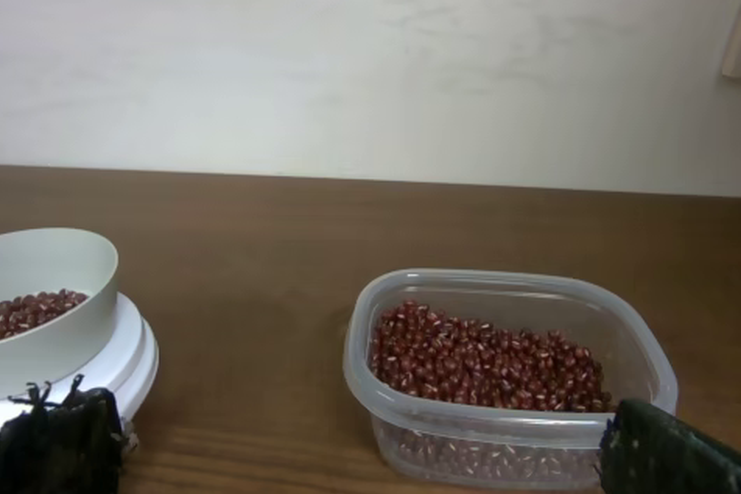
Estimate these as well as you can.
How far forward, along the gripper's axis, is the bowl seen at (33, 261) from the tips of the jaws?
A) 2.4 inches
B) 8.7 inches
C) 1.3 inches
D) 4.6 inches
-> B
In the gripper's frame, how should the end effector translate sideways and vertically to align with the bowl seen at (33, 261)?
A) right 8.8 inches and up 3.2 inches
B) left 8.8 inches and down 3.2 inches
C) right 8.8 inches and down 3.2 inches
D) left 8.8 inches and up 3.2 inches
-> B
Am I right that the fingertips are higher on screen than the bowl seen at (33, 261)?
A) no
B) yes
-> A
